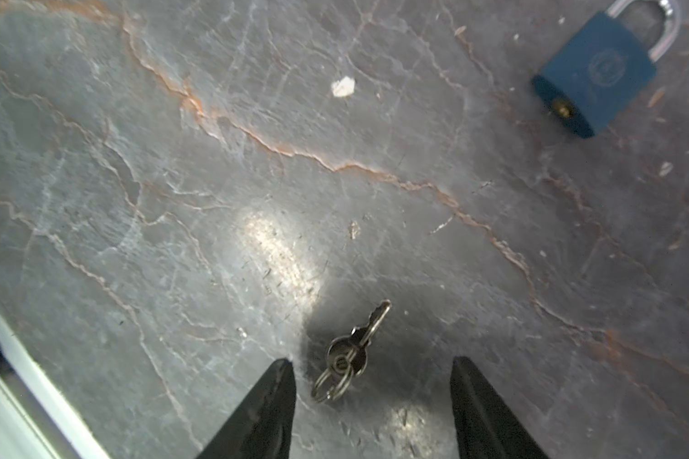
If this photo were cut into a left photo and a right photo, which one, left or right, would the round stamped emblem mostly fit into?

Right

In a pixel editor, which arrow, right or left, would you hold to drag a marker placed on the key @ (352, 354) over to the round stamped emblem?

Right

